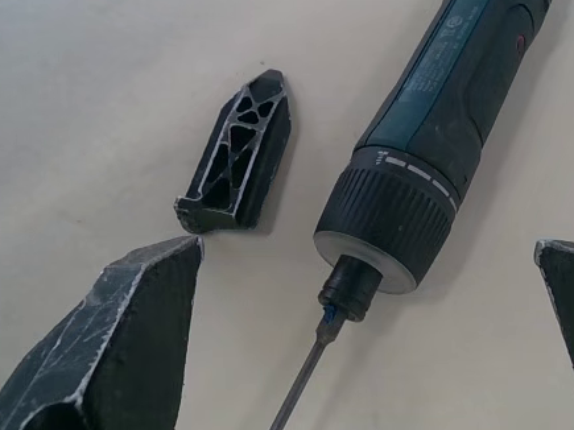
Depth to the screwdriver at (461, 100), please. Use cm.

About 16.8 centimeters

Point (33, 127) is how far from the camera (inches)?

About 8.4 inches

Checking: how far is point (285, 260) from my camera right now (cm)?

About 16.9 centimeters

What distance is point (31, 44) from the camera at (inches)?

About 9.3 inches

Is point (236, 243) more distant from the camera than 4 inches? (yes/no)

Yes

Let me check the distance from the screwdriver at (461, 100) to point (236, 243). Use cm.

About 8.9 centimeters

